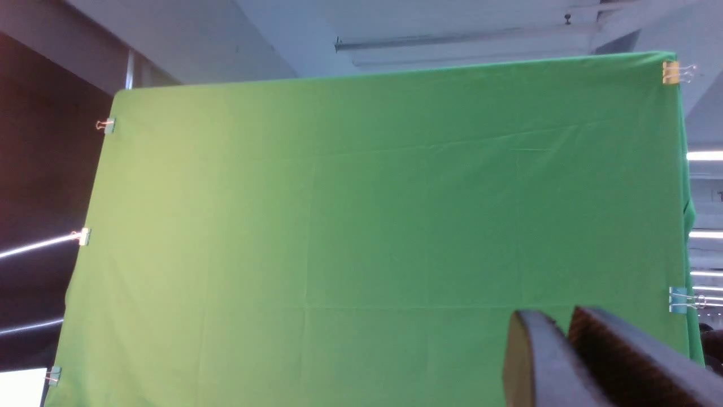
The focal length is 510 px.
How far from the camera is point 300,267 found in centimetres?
66.2

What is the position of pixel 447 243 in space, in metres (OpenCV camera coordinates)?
(0.090, 0.038, 0.619)

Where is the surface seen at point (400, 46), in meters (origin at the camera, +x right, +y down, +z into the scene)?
(0.181, -1.060, 3.261)

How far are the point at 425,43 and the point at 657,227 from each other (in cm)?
286.4

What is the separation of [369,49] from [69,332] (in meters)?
2.882

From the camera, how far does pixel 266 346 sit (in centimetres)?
65.4

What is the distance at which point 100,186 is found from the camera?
2.533 feet

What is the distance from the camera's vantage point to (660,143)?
1.910 ft

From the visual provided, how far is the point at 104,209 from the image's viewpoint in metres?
0.761

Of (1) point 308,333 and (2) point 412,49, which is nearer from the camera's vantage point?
(1) point 308,333

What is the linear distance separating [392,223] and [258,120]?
24.7 cm

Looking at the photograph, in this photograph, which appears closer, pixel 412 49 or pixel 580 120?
pixel 580 120

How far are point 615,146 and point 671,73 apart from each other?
105 mm

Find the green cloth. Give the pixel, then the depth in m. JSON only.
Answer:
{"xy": [367, 225], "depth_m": 0.649}

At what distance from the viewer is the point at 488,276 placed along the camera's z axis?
0.599 metres

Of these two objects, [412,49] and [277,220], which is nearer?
[277,220]

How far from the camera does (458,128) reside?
2.113 ft

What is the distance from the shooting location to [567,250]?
583mm
